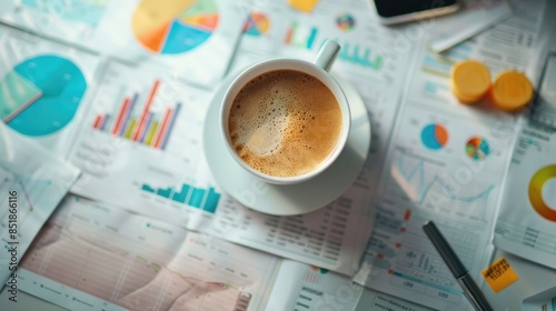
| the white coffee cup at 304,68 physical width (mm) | 104 |
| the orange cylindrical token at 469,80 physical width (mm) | 39 |
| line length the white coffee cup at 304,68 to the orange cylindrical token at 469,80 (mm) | 164 |
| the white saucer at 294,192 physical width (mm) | 132 |
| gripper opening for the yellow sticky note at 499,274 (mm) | 27 |
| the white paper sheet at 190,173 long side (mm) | 279 |
